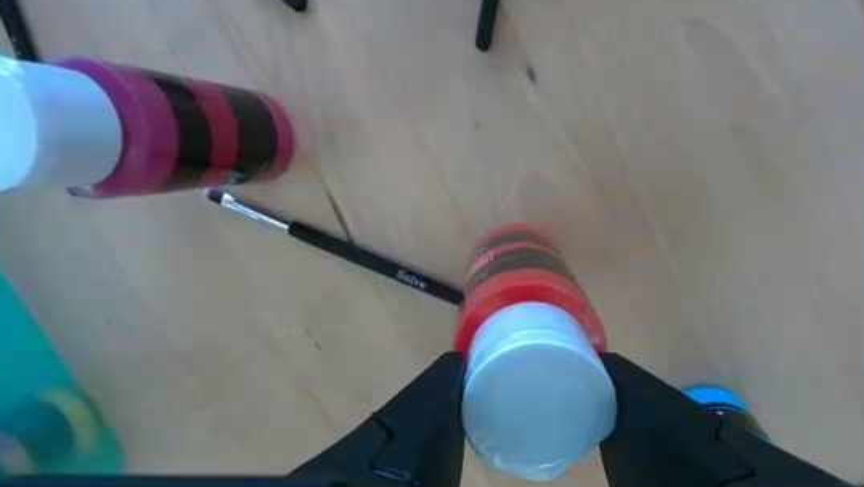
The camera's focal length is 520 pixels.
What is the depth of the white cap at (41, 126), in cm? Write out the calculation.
Physical size ~ 2.4 cm
Endpoints: (41, 65), (41, 184)
Size in the image = 184 - 65 = 119 px
Depth = focal length * physical size / size in the image = 520 * 2.4 / 119 = 10.5 cm
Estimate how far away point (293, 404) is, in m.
0.222
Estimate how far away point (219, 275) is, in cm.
21.3
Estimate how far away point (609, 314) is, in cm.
19.3
